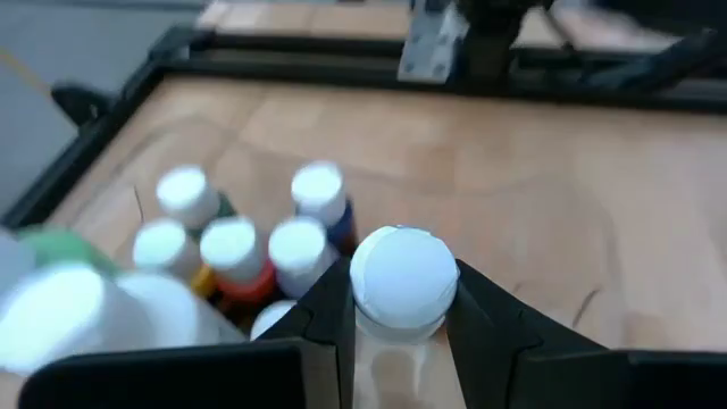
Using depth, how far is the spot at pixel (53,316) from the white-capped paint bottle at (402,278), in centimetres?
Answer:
They're about 8.9 centimetres apart.
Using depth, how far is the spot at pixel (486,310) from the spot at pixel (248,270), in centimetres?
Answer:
They're about 13.1 centimetres apart.
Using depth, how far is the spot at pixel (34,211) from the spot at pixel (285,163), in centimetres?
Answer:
They're about 21.8 centimetres apart.
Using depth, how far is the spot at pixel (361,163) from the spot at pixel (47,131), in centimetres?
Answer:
They're about 203.1 centimetres apart.
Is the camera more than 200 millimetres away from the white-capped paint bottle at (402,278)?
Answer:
Nope
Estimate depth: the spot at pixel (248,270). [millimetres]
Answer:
I'd say 175 millimetres.
